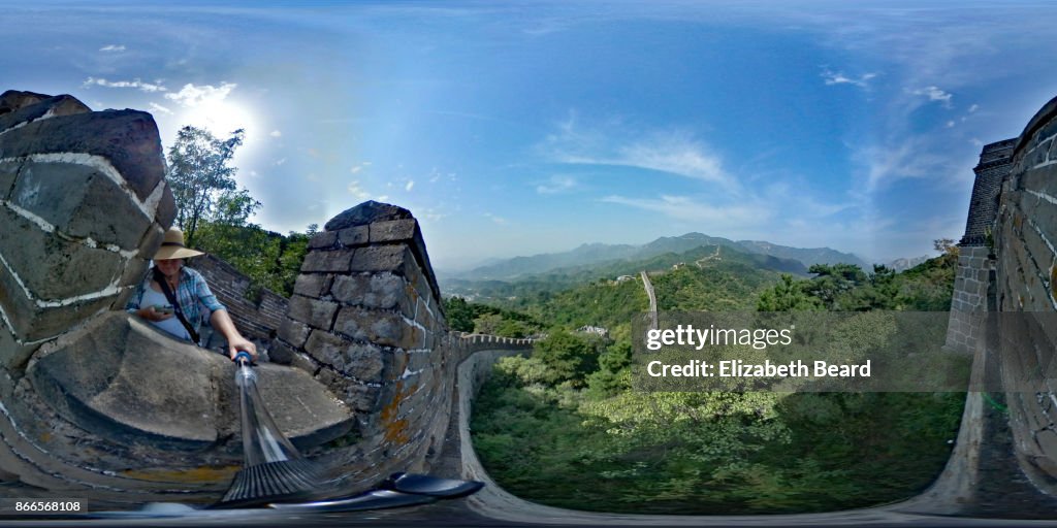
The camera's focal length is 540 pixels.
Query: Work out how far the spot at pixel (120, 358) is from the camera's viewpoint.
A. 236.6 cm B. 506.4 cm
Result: A
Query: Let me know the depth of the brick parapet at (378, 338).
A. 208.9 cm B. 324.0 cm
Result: B
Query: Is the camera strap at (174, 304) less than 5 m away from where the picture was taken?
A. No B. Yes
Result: B
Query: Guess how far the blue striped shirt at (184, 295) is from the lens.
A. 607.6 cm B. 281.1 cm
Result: B
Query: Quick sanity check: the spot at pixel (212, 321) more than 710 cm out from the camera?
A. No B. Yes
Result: A
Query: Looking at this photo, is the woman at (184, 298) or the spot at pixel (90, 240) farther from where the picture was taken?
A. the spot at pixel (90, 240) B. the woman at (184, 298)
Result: B
